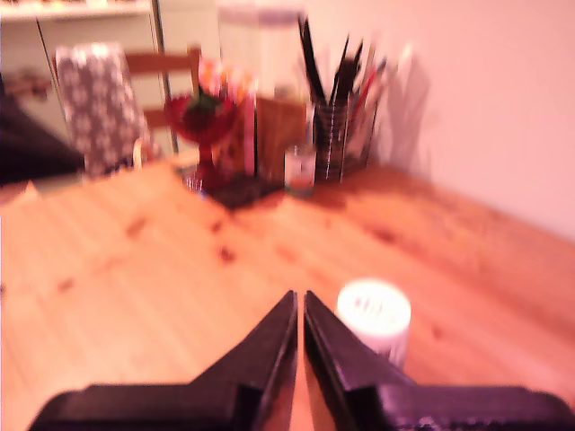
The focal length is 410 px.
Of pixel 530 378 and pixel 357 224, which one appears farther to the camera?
pixel 357 224

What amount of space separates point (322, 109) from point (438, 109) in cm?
20.1

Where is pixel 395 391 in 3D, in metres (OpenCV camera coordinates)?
(0.014, 0.024, 0.056)

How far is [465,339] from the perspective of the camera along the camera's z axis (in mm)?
466

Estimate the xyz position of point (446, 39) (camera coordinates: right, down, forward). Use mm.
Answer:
(246, -282, 659)

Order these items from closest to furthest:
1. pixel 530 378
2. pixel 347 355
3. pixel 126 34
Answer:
pixel 347 355 → pixel 530 378 → pixel 126 34

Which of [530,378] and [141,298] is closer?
[530,378]

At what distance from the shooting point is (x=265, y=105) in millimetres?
701

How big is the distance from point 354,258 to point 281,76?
485 mm

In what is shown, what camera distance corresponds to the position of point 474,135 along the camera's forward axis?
68.1 cm

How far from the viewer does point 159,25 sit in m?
2.085

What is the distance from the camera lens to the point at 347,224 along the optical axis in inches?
25.80

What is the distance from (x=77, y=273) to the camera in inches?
21.64

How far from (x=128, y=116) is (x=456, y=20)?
75.9cm

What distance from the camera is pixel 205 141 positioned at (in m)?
0.708

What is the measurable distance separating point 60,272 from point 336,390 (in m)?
0.571

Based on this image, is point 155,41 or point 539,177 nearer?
point 539,177

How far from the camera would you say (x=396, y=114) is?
2.569 feet

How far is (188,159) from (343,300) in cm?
55.5

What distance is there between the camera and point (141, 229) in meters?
0.637

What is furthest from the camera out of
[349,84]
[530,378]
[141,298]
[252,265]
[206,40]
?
[206,40]

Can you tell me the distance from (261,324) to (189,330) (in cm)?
40.0

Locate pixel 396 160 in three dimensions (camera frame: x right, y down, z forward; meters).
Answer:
(0.209, -0.111, 0.823)
